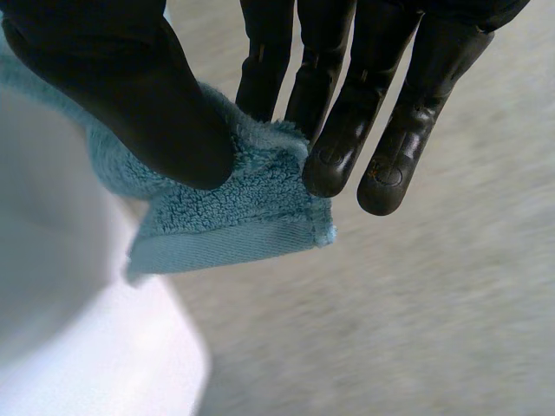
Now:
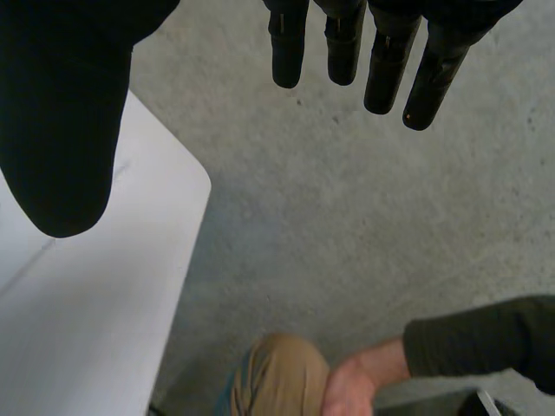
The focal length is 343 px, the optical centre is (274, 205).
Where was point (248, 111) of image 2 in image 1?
[260, 309]
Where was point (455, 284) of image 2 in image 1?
out of view
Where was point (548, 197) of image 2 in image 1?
out of view
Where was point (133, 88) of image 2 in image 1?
[164, 267]
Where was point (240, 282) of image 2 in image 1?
out of view
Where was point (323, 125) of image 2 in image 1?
[326, 336]
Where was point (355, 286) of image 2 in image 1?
out of view
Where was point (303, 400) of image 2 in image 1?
out of view
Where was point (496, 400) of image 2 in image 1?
out of view
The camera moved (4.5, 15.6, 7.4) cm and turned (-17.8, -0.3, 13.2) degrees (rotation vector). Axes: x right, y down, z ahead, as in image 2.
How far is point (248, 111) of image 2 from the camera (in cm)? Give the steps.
In image 1: (260, 309)
Lens distortion: small
Corrected for the turn = (260, 309) rotated by (17.8, 0.3, -13.2) degrees = (273, 201)
Parallax in y = 201 - 111 = 90 px
Pixels from centre = 201 - 205 = -4 px
Depth = (focal length × move down - pixels from centre × move ahead) / parallax = (343 × 15.6 - (-4) × 7.4) / 90 = (5350.8 - (-29.6)) / 90 = 5380.4 / 90 = 59.8 cm
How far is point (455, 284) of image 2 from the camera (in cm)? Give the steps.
In image 1: out of view, so can't triangulate
Depth ≈ 79.9 cm
